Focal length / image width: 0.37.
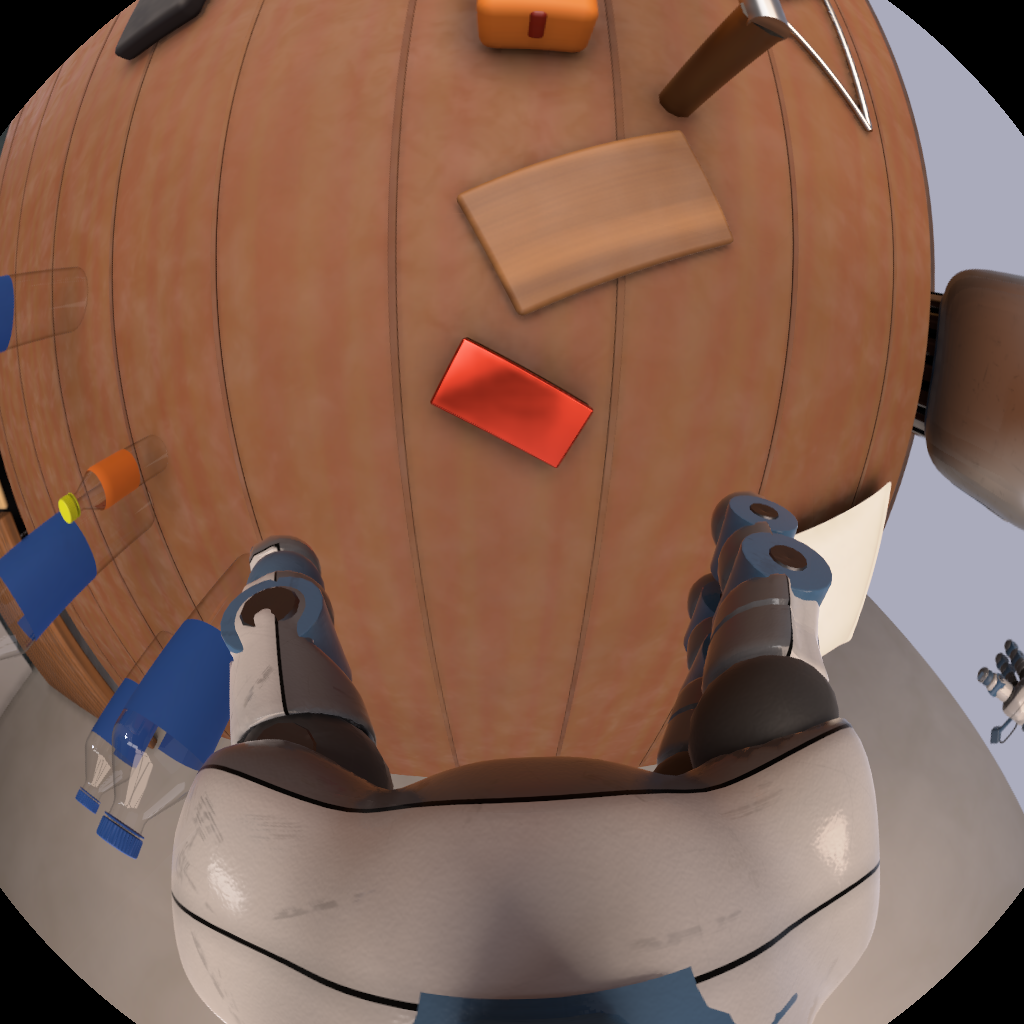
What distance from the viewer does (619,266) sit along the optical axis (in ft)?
0.701

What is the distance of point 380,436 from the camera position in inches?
10.84

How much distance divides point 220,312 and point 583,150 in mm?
299

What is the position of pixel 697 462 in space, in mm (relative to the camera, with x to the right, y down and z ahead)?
(155, -41, 292)

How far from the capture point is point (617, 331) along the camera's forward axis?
0.795ft

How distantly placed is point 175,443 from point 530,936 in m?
0.420

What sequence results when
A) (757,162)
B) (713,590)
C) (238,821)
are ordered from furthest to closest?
1. (757,162)
2. (713,590)
3. (238,821)

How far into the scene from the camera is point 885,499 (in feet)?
0.942

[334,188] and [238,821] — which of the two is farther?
[334,188]

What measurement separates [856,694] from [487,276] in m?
1.580

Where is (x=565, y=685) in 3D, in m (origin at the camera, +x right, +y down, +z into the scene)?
(0.063, 0.205, 0.418)

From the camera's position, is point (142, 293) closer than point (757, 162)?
No

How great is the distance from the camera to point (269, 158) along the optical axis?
16.0 cm

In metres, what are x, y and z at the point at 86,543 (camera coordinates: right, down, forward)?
(-0.386, 0.029, 0.190)

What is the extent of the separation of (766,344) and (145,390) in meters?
0.563

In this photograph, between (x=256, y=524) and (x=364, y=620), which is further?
(x=364, y=620)

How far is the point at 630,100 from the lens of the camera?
0.503ft

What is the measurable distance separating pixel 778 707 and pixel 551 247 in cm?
26.2

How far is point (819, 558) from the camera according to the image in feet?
0.218

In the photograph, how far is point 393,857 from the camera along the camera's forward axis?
0.87 inches

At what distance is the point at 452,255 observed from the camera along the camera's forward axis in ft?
0.711

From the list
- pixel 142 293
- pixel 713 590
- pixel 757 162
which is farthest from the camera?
pixel 142 293

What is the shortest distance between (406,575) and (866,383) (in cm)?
49.8
